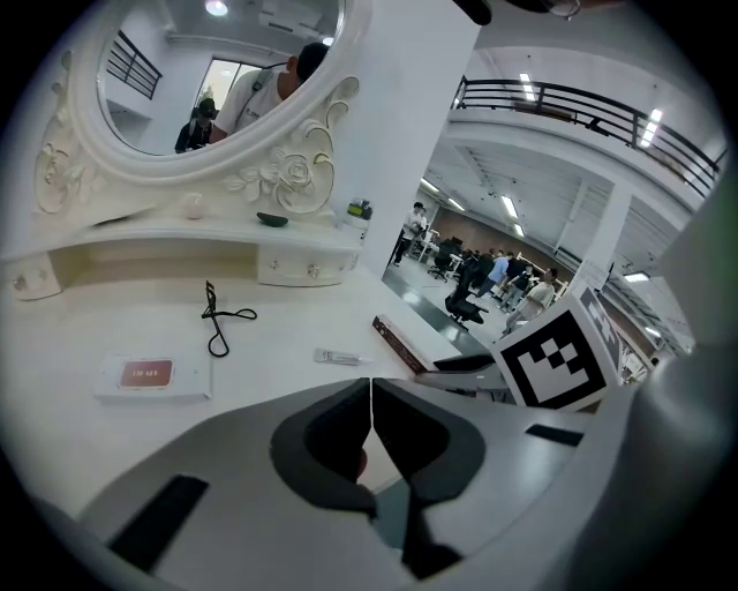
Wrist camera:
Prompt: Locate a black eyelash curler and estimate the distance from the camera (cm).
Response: 211,313, 17 cm

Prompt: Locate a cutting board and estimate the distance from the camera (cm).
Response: I don't see any cutting board in this image.

